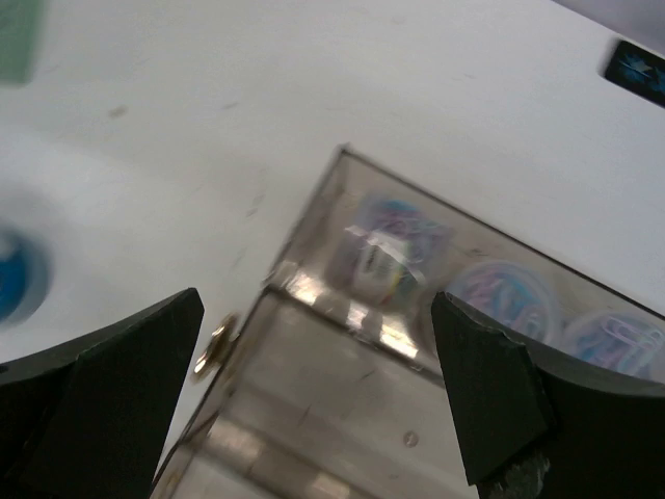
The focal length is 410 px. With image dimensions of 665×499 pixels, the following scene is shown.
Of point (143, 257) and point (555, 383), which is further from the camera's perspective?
point (143, 257)

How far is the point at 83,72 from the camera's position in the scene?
0.927 feet

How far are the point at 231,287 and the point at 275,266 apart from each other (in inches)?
1.24

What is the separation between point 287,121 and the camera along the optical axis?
0.914 feet

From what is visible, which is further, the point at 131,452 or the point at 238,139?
the point at 238,139

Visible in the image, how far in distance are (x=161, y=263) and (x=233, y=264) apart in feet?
0.153

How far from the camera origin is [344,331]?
0.256m

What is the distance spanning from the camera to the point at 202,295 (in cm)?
26.0

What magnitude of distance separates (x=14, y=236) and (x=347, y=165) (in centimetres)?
22.2

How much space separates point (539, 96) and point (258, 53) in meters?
0.201

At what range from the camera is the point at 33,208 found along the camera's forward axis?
0.878ft

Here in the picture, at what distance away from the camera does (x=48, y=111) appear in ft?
0.912

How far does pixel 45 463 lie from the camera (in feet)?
0.230

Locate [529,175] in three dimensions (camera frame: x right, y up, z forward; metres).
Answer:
(0.133, 0.055, 0.275)

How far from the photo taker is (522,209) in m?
0.271

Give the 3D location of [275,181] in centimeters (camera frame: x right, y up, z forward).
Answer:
(-3.8, 4.9, 27.2)

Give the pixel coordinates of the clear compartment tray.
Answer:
(312, 374)

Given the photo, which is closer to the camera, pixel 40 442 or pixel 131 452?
pixel 40 442
